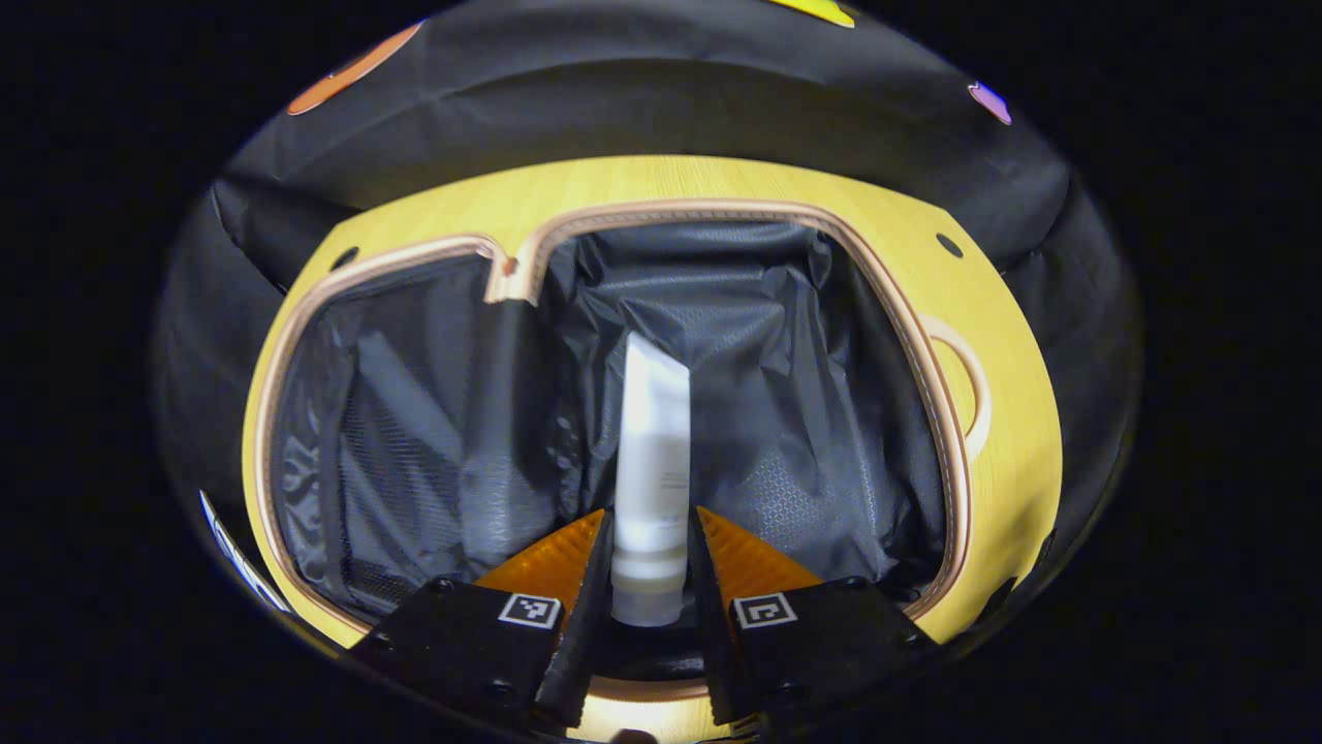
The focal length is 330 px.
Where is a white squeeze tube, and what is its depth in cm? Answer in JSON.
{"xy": [649, 561], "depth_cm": 11.4}
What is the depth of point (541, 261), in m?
0.163
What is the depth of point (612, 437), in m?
0.174
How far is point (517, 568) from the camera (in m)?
0.080
